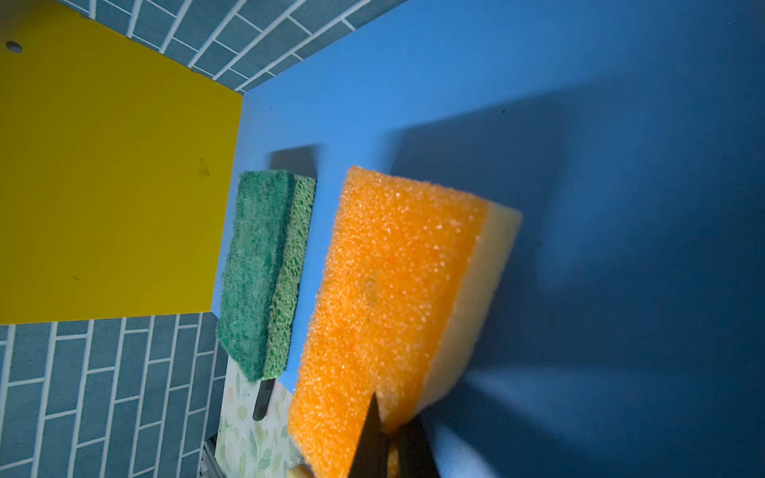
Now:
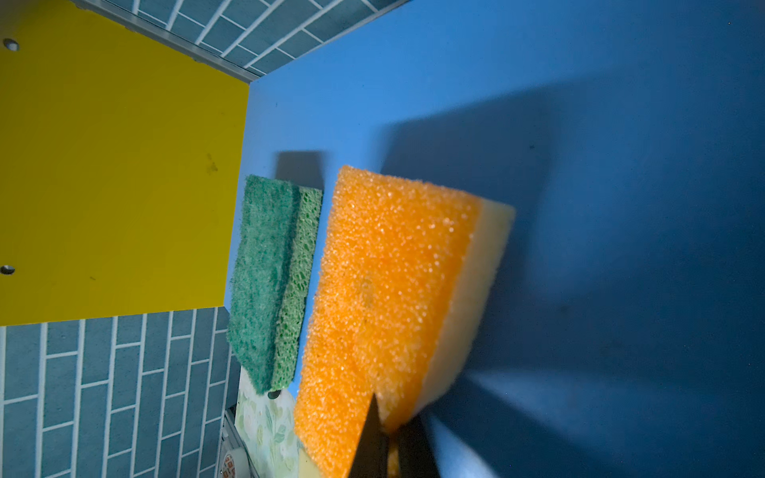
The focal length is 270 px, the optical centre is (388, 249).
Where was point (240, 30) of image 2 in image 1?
[233, 54]
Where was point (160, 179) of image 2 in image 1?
[152, 181]
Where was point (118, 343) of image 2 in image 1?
[90, 368]
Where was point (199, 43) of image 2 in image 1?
[191, 66]
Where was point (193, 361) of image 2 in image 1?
[171, 387]
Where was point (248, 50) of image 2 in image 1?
[239, 73]
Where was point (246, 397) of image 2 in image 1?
[229, 423]
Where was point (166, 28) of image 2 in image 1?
[159, 51]
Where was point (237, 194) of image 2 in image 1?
[228, 198]
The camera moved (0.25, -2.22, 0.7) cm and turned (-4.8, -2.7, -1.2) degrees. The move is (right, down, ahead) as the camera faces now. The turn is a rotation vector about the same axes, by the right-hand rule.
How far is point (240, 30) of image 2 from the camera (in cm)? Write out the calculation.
Same point in image 1: (233, 54)
Lens distortion: small, but non-square pixels can throw off triangulation
Depth ≈ 42.7 cm
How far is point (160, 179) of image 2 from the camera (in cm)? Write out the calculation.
Same point in image 1: (152, 181)
Lens distortion: small
With the camera's turn undone = (152, 181) rotated by (4.8, 2.7, 1.2) degrees = (170, 155)
Parallax in y = 155 - 179 = -24 px
Pixels from centre = 155 - 249 = -94 px
Depth = (focal length × move down - pixels from centre × move ahead) / parallax = (270 × (-2.22) - (-94) × 0.7) / (-24) = (-599.4 - (-65.8)) / (-24) = -533.6 / (-24) = 22.2 cm
